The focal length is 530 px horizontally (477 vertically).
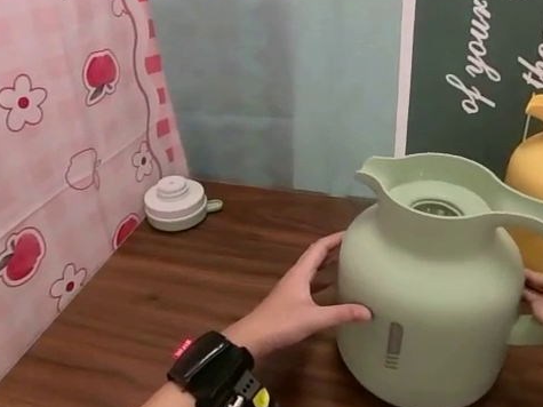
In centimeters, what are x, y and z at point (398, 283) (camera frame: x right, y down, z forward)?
(10.1, 6.9, 43.3)

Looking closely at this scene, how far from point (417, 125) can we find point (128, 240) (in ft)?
1.453

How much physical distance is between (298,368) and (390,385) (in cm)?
11.4

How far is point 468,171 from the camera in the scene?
0.437 metres

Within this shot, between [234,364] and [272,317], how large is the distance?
0.050 m

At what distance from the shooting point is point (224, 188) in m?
0.843

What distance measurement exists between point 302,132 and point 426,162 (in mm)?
347

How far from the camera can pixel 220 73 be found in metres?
0.731

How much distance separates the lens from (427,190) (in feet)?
1.536

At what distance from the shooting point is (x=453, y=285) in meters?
0.420

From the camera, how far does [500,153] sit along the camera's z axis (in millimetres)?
711

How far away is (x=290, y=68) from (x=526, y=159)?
325 millimetres

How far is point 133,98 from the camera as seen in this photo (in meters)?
0.714

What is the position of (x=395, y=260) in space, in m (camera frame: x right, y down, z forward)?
(0.099, 0.049, 0.433)

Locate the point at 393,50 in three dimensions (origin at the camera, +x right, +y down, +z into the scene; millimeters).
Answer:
(159, -220, 660)

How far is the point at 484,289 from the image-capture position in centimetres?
41.9

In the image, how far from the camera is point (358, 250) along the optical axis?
1.503 ft

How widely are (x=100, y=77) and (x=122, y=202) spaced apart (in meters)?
0.200
